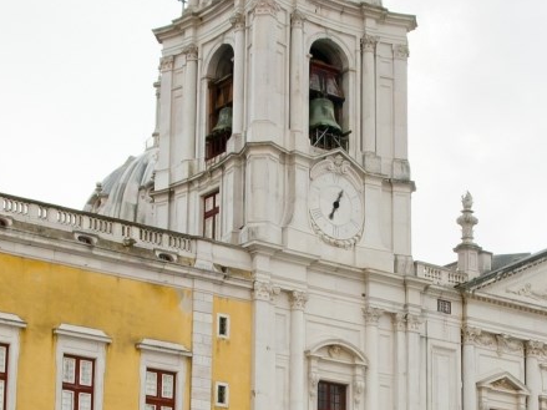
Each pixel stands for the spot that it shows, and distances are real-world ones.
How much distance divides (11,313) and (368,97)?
457 inches

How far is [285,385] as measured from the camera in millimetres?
42220

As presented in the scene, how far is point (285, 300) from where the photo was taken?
140 feet

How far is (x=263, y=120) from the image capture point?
43663mm

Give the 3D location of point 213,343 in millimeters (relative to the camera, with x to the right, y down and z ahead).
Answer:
(-1279, 2973, 41362)

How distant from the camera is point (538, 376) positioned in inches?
1853

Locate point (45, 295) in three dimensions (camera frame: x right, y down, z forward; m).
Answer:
(-4.61, 1.85, 39.14)

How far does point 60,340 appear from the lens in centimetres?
3899

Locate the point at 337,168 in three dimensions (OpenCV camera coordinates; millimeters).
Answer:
(1476, -831, 44543)

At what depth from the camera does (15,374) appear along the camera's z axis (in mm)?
38176

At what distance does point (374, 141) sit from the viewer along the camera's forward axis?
45.8 meters

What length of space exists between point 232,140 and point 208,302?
454 cm

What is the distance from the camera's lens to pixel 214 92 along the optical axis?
154 ft

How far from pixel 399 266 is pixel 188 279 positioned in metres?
6.04

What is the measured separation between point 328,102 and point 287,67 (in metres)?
1.88

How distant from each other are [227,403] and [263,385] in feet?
3.34

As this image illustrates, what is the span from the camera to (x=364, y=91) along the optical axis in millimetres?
46112
